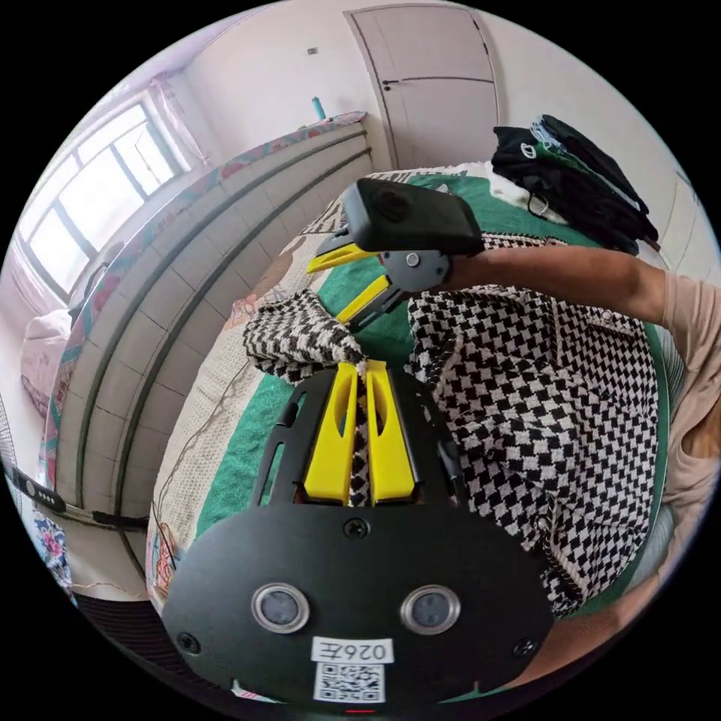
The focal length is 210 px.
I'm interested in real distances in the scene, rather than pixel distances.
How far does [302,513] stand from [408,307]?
27.1 cm

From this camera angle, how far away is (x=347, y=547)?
42 millimetres

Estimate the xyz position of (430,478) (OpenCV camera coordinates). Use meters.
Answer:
(0.023, 0.038, 0.065)

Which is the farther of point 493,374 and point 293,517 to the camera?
point 493,374

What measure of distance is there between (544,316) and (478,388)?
0.162 m

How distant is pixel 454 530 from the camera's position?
0.044 metres

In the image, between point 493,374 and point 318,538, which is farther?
point 493,374

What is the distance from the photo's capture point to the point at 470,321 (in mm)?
255

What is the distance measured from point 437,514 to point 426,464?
22 millimetres

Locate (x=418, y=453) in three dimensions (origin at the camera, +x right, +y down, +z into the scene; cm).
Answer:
(2.1, 3.2, 7.4)

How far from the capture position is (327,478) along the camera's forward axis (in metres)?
0.066

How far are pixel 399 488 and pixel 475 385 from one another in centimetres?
18.8

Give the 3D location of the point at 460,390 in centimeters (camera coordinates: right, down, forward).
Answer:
(10.5, 2.4, 21.5)

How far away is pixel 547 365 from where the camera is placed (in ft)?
0.631

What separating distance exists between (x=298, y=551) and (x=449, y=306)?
300mm

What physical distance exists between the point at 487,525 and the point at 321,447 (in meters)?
0.062

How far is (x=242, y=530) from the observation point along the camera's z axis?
4.2 centimetres

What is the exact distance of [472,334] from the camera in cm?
24.6

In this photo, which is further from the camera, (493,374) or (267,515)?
(493,374)

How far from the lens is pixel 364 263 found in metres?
0.432

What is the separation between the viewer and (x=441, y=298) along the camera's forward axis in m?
0.279
